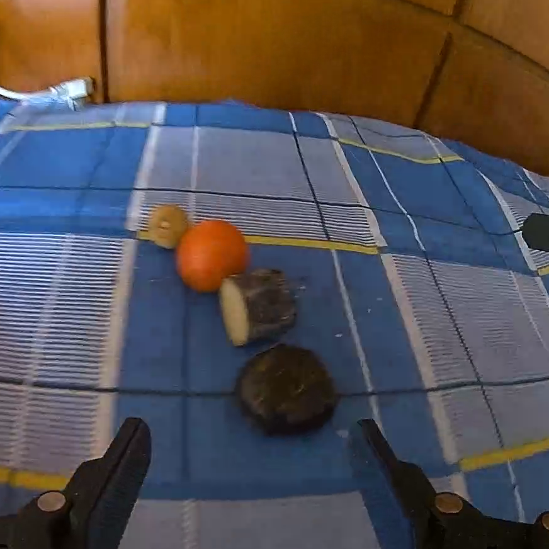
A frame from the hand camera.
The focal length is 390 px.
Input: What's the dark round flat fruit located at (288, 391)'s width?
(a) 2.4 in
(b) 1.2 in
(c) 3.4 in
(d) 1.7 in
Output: d
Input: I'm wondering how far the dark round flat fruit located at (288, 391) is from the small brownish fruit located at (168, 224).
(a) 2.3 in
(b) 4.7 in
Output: b
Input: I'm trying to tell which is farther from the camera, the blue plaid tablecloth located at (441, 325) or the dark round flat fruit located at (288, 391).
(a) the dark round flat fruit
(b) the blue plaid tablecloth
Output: b
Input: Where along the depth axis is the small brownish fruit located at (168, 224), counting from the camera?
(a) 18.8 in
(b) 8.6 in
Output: b
